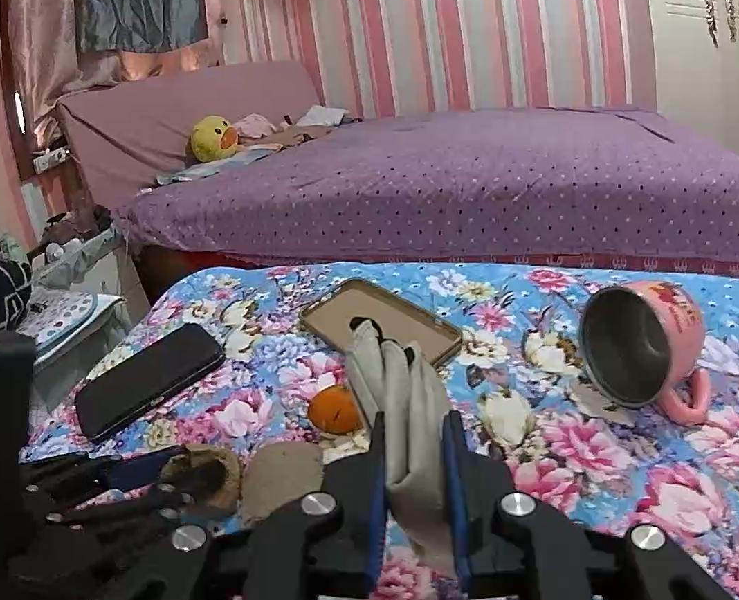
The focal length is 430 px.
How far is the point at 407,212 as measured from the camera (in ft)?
3.147

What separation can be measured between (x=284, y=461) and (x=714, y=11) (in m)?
2.536

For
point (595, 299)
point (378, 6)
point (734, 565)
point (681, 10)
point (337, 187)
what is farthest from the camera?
point (378, 6)

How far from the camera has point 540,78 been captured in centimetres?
230.2

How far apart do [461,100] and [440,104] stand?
0.145 metres

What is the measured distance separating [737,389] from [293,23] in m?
3.348

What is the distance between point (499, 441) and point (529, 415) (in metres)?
0.027

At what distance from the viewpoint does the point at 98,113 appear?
4.476 ft

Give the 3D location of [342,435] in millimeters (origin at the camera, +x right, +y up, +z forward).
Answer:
(-19, -88, 270)

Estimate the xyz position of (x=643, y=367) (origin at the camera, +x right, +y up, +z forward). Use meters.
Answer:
(0.170, -0.042, 0.225)

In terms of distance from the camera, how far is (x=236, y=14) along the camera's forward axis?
215.8cm

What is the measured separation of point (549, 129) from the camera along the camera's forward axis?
1.308 metres

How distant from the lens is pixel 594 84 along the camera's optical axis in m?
2.175

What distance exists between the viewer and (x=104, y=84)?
139.1cm

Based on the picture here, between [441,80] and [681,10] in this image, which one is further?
[441,80]

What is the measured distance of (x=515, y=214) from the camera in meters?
0.867

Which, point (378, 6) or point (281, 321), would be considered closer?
point (281, 321)

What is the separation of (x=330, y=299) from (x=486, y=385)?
184mm

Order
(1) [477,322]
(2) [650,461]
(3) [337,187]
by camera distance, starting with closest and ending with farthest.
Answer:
(2) [650,461]
(1) [477,322]
(3) [337,187]

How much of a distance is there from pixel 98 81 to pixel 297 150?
3.199ft

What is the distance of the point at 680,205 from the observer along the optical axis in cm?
70.2

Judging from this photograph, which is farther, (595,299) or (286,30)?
(286,30)

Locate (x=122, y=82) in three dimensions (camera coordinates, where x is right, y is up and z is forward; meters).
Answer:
(-1.130, 0.968, 1.494)
